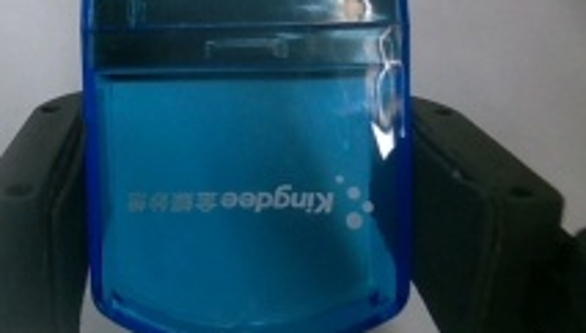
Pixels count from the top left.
depth of the surface at [378, 6]: 8.6 centimeters
the small translucent blue plastic box at pixel [243, 185] depth from viewpoint: 8.2 centimeters
true distance the surface at [221, 205] to the small translucent blue plastic box at pixel [243, 185]: 0.4 centimeters
distance the surface at [295, 59] to the surface at [177, 89]: 1.7 centimeters
the surface at [315, 9] distance from lens: 8.4 centimeters
the surface at [383, 293] distance from lens: 8.7 centimeters
